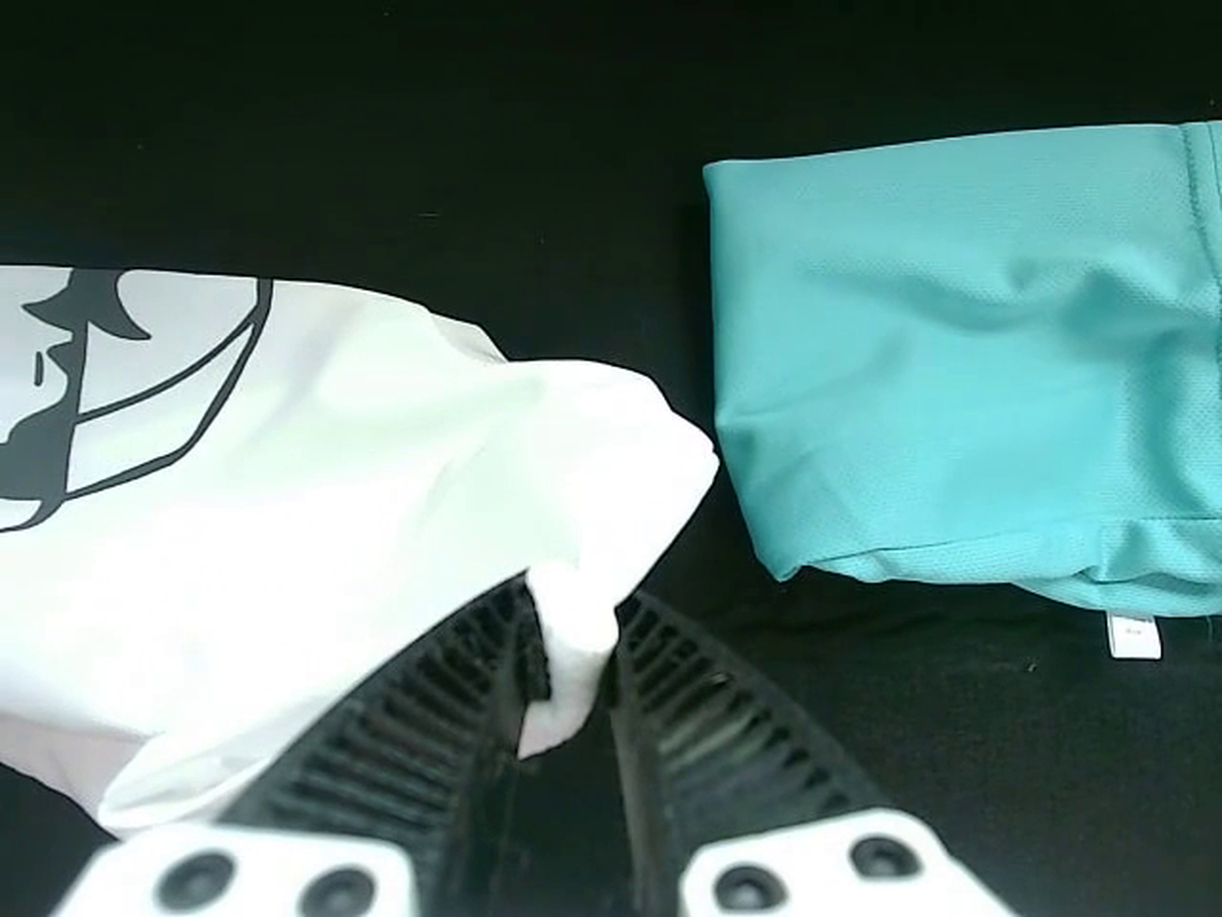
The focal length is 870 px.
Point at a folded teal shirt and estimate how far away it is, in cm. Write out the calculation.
Location: (955, 342)
Edge pixels: (963, 138), (963, 583)
Size in pixels = 583 - 138 = 445 px
Real size ~ 13.6 cm
Depth = focal length * real size / size in pixels = 870 * 13.6 / 445 = 26.6 cm
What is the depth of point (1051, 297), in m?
0.261
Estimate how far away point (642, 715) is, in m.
0.102
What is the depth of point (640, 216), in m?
0.287
